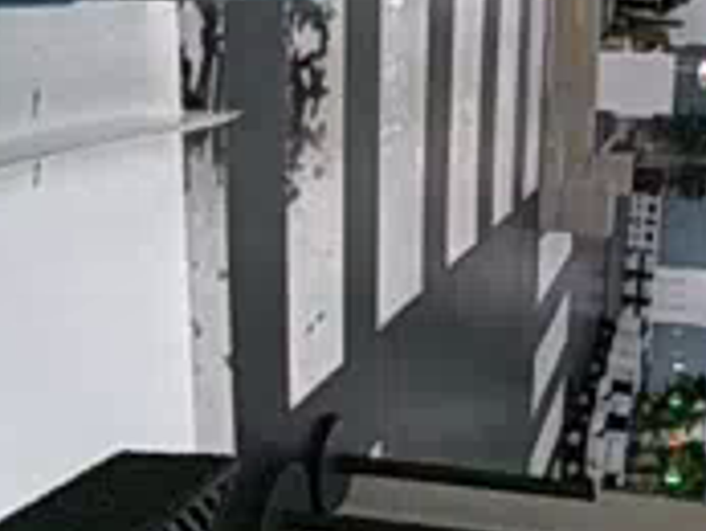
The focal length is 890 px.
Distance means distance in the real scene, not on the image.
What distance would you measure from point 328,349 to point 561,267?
17.345 feet

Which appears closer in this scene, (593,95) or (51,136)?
(51,136)

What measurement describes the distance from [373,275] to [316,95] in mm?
828

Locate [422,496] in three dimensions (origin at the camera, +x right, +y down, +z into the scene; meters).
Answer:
(0.260, 0.831, 3.253)

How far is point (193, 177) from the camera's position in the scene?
2109 mm

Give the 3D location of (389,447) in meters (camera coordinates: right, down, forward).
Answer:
(0.162, 0.730, 3.657)

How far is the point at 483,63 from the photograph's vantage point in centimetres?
446.2

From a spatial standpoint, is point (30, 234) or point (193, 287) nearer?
point (30, 234)

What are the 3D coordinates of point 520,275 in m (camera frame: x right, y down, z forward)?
(1.150, 0.072, 6.009)

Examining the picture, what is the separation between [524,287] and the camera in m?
6.291

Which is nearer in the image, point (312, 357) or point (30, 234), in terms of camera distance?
point (30, 234)

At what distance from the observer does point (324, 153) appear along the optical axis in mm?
2754

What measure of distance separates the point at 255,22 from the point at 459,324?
2.583 metres

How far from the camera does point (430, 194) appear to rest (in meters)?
3.823

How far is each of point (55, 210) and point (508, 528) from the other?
8.809 ft

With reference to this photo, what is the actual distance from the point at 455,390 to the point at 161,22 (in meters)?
4.100

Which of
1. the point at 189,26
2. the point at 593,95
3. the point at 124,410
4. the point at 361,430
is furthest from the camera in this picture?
the point at 593,95

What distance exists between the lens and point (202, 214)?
216.7 cm

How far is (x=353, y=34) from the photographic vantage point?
285.6 centimetres

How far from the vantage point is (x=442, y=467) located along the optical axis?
2916 millimetres

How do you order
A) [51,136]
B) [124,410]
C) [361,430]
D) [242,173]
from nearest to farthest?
[51,136]
[124,410]
[242,173]
[361,430]

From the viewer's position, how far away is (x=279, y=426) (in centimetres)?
268.3

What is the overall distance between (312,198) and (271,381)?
0.545 metres
